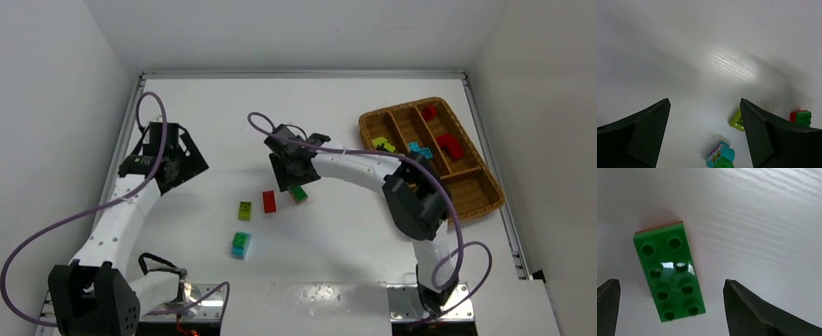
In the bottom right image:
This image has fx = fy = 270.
[request] how far the dark green lego seen at (668, 270) from gripper fingers
[reply] 2 cm
